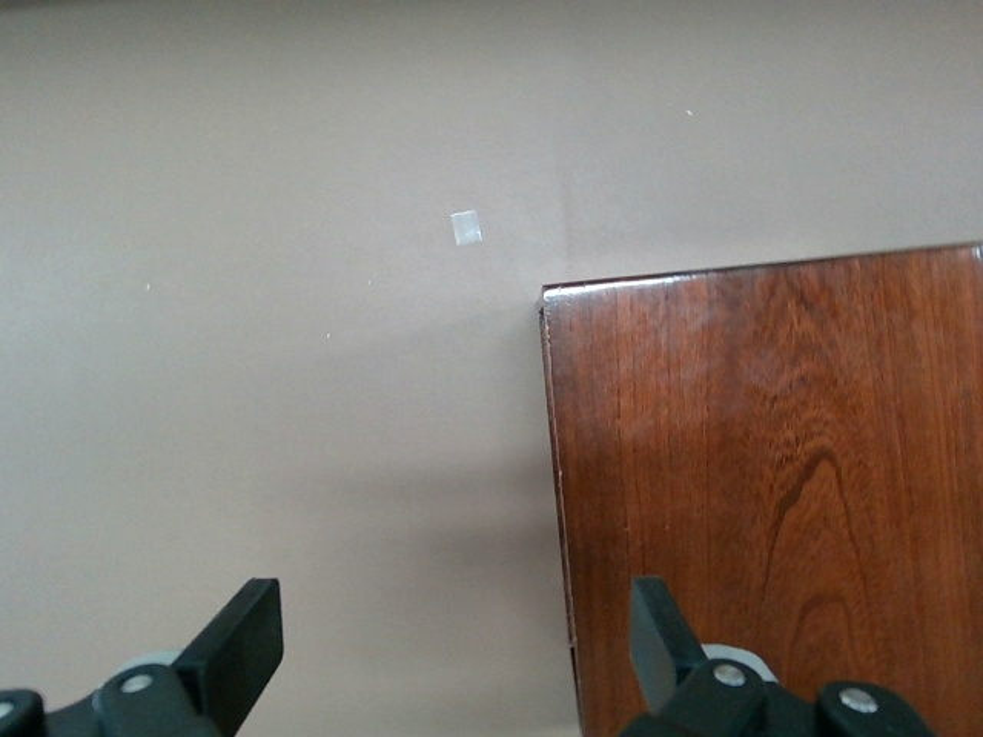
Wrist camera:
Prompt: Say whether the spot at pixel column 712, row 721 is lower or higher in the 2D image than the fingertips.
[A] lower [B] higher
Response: [A]

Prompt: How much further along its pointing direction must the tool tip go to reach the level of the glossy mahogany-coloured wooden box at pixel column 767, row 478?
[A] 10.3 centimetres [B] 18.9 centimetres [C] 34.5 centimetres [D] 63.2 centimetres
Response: [B]

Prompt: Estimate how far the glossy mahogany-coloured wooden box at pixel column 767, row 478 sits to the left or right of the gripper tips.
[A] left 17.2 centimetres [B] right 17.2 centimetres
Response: [B]

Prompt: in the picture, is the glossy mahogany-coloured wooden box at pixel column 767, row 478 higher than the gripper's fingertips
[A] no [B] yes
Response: [B]

